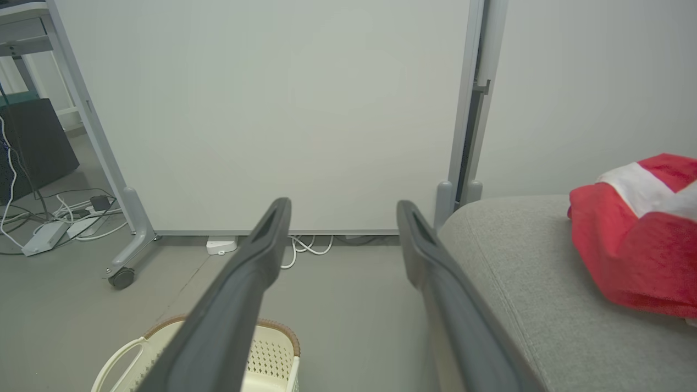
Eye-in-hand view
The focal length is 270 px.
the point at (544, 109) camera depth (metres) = 0.645
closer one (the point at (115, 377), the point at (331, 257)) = point at (115, 377)
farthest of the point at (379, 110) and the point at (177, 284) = point at (177, 284)
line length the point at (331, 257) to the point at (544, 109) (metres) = 0.709
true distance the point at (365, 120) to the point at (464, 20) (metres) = 0.303
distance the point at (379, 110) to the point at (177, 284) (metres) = 0.766
